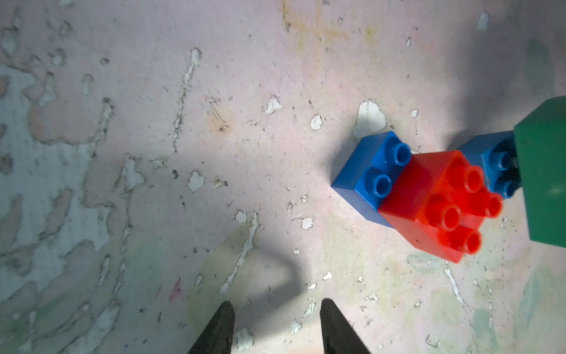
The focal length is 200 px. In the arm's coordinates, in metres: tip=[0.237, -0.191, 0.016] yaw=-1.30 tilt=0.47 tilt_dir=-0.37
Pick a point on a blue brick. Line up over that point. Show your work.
Blue brick: at (380, 157)
Going straight down, the gripper lands at: (273, 295)
Error right in the picture ≈ 0.043 m
Error up in the picture ≈ 0.064 m
Picture right, in the arm's axes = (cos(yaw), sin(yaw)) = (cos(-1.30), sin(-1.30)) = (0.267, -0.964)
Picture up, in the arm's axes = (-sin(yaw), cos(yaw)) = (0.964, 0.267)
Move = error right × picture right + error up × picture up = 0.043 × (0.267, -0.964) + 0.064 × (0.964, 0.267) = (0.073, -0.024) m
New position = tip + move = (0.237, -0.191) + (0.073, -0.024) = (0.310, -0.215) m
Distance to move = √(0.073² + (-0.024)²) = 0.077 m
Already lined up (within 0.02 m)? 0.077 ≥ 0.02, so no
